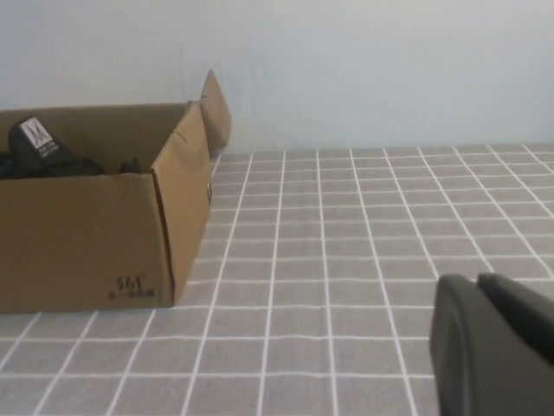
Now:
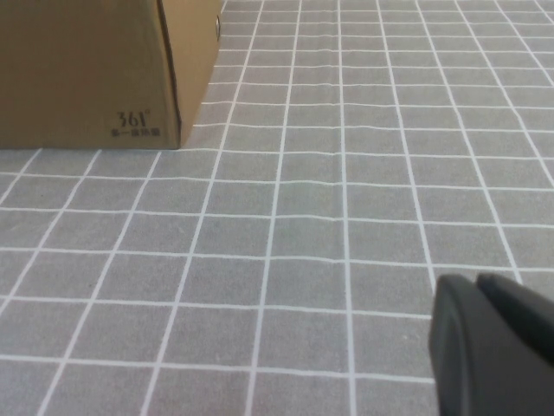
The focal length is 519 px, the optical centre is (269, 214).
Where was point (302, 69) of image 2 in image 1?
[287, 226]
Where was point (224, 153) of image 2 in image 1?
[215, 310]
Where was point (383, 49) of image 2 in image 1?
[359, 205]
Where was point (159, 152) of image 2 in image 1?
[154, 310]
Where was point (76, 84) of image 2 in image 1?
[79, 253]
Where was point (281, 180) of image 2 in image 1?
[270, 335]
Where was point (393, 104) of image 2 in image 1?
[372, 256]
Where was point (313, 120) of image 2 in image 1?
[299, 273]
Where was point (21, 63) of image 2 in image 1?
[29, 236]
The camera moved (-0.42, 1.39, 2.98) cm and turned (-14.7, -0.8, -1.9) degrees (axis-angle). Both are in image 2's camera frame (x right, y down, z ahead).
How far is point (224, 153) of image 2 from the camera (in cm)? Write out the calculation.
Same point in image 1: (215, 310)
Lens distortion: small
Without the rotation = (215, 310) rotated by (14.7, 0.8, 1.9) degrees = (222, 174)
Shift in y = 174 − 153 = 21 px
Pixels from centre = 174 − 214 = -40 px
Depth = (focal length × move down − pixels from centre × move ahead) ÷ shift = (519 × 1.39 − (-40) × 2.98) ÷ 21 = (721.41 − (-119.2)) ÷ 21 = 840.61 ÷ 21 = 40.0 cm
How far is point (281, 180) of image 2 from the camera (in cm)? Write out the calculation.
Same point in image 1: (270, 335)
Lens distortion: small
Without the rotation = (270, 335) rotated by (14.7, 0.8, 1.9) degrees = (275, 200)
Shift in y = 200 − 180 = 20 px
Pixels from centre = 200 − 214 = -14 px
Depth = (focal length × move down − pixels from centre × move ahead) ÷ shift = (519 × 1.39 − (-14) × 2.98) ÷ 20 = (721.41 − (-41.72)) ÷ 20 = 763.13 ÷ 20 = 38.2 cm
